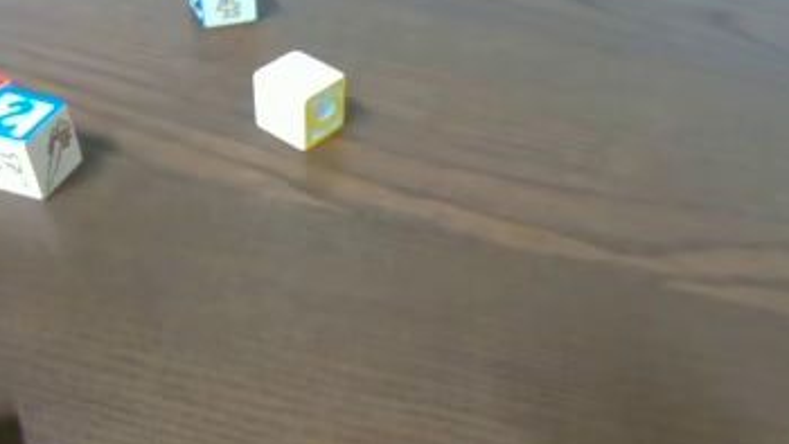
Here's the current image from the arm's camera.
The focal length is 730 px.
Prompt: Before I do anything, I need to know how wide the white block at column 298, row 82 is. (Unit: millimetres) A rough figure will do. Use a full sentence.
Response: The width of the white block at column 298, row 82 is 44mm.

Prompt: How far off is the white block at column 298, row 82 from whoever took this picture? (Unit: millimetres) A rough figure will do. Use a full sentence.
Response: Measured from the camera, the white block at column 298, row 82 is 327mm away.

